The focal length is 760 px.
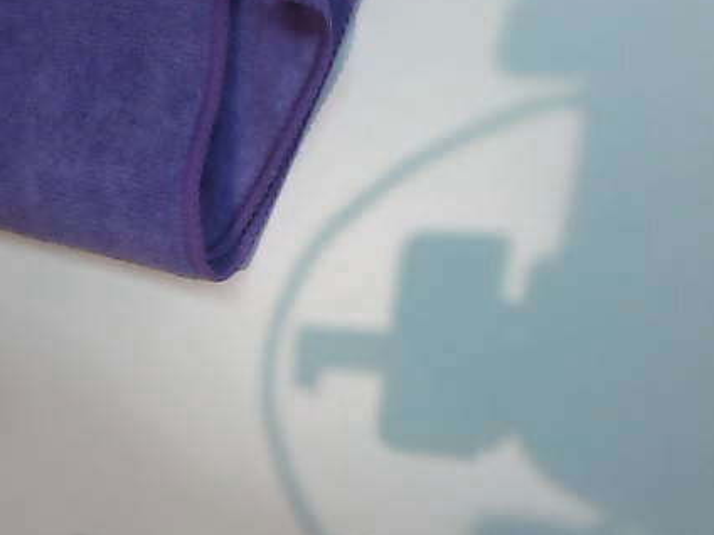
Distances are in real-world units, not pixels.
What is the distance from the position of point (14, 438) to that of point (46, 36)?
5.47 inches

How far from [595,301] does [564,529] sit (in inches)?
2.66

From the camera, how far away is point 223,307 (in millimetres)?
244

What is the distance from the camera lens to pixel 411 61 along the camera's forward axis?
0.223m

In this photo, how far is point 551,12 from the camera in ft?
0.701

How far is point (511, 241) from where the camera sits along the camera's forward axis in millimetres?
223

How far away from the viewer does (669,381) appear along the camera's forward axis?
0.219 metres

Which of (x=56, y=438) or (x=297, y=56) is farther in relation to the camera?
(x=56, y=438)

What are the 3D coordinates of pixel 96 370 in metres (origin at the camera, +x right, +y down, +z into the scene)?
(-0.088, 0.035, 0.256)

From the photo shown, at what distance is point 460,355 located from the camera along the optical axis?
230 millimetres

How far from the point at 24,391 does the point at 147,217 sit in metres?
0.083

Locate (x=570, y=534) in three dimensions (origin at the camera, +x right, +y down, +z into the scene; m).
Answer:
(0.062, 0.078, 0.230)

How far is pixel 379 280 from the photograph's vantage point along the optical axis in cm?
23.3

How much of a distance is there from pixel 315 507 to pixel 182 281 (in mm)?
84

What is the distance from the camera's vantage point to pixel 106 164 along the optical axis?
0.230m

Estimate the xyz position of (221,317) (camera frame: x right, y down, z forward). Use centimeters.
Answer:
(-4.4, 1.6, 24.4)

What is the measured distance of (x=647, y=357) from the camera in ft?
0.721

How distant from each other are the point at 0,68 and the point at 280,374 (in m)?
0.131

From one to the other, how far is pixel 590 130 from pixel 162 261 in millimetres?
132
